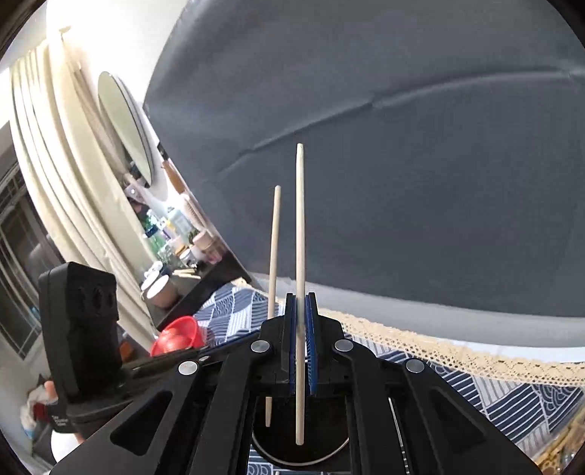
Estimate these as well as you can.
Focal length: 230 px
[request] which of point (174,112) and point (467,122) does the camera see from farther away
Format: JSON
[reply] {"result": "point (174,112)"}
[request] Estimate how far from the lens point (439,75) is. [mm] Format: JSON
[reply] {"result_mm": 130}
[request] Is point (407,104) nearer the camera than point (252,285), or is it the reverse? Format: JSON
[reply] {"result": "point (407,104)"}
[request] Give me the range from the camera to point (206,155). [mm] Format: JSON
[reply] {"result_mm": 446}
